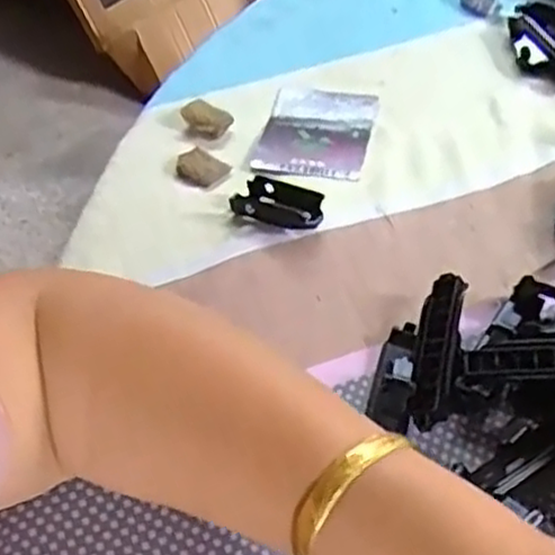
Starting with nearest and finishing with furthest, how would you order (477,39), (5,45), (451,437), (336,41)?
(451,437) < (477,39) < (336,41) < (5,45)

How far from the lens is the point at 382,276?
39.3cm

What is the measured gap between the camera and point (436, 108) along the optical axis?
0.491m

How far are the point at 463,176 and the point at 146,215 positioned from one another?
0.179 m

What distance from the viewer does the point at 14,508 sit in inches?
11.64

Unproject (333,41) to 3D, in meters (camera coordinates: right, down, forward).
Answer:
(0.042, -0.174, 0.612)

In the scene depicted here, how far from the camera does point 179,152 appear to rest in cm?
45.7

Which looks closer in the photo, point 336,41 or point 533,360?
point 533,360

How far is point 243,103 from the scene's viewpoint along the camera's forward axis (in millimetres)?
484

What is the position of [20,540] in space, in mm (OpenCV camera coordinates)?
(-99, 102, 290)

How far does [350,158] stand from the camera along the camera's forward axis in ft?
1.484

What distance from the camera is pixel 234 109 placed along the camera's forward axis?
47.7 centimetres

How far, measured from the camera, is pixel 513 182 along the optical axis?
1.484 ft

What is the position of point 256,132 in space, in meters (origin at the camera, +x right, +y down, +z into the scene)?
(-0.013, -0.085, 0.479)

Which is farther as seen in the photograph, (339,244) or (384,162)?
(384,162)

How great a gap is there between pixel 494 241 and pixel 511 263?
0.64 inches

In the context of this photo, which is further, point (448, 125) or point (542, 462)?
point (448, 125)

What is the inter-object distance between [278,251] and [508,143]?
0.560 feet

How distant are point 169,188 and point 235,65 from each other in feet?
0.519

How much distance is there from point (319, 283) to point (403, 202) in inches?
3.13

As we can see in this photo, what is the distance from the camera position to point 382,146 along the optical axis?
18.10 inches

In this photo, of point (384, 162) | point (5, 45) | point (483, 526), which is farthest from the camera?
point (5, 45)

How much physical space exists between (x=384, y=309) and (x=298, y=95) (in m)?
0.176
